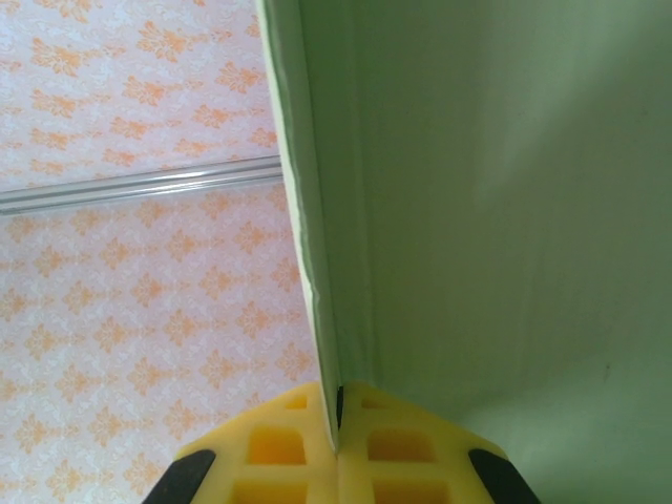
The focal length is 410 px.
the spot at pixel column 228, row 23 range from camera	0.437 m
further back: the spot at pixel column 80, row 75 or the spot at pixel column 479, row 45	the spot at pixel column 80, row 75
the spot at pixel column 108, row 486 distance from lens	0.618 m
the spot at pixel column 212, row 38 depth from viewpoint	0.456 m
